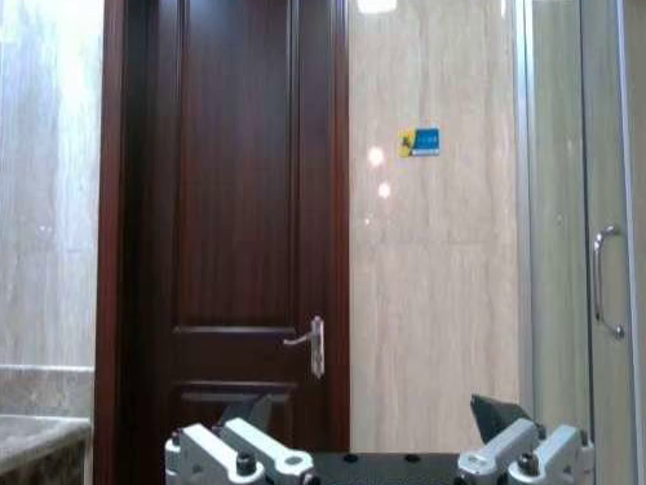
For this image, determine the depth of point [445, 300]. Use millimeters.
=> 1243 millimeters
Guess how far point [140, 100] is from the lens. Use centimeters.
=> 154.7 centimeters
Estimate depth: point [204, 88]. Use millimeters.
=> 1551 millimeters
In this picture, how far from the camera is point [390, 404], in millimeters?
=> 1232 millimeters
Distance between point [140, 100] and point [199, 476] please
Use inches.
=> 62.5 inches
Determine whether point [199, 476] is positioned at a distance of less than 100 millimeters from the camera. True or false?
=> false
